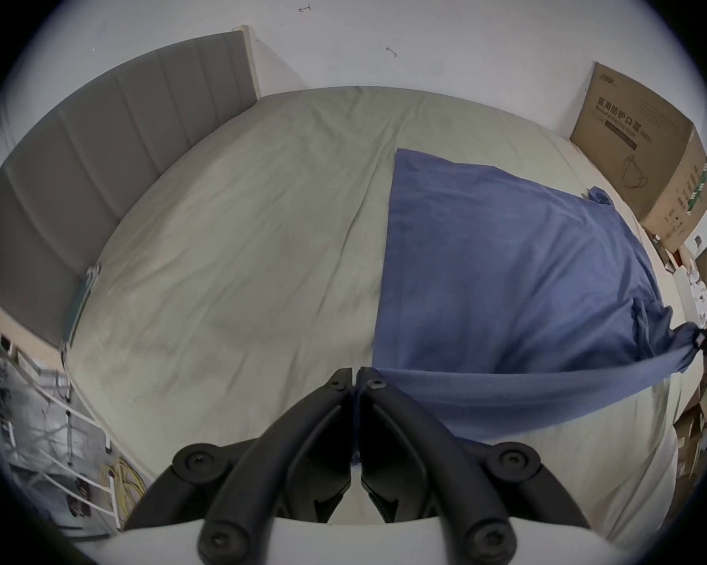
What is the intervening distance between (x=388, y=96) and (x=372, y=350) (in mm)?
789

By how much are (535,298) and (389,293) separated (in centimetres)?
16.4

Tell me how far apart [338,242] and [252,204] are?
0.146 m

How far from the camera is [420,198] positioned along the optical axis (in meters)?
0.271

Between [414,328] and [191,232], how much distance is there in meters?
0.312

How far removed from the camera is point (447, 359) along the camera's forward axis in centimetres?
16.6

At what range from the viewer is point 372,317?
7.49 inches

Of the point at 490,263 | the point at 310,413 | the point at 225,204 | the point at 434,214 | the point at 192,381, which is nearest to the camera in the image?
the point at 310,413

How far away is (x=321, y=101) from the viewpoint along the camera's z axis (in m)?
0.551

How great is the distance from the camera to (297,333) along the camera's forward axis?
0.184 m

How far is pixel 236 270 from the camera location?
8.72 inches

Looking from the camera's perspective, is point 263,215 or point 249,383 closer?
point 249,383

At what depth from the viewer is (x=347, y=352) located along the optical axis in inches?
6.88

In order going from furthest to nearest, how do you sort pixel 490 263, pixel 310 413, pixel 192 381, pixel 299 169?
pixel 299 169 > pixel 490 263 > pixel 192 381 > pixel 310 413

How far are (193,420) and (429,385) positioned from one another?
7.66 inches

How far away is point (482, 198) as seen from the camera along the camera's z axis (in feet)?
0.898

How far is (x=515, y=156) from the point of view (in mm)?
362

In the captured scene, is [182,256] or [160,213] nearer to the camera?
[182,256]

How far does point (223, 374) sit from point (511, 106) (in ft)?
4.031

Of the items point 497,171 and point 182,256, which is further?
point 497,171

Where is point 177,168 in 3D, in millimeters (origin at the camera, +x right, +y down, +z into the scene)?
(-437, -279, 397)

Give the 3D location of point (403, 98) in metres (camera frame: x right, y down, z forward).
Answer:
(0.163, -0.601, 0.560)

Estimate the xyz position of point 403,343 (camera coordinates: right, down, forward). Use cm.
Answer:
(4.0, 5.0, 17.6)
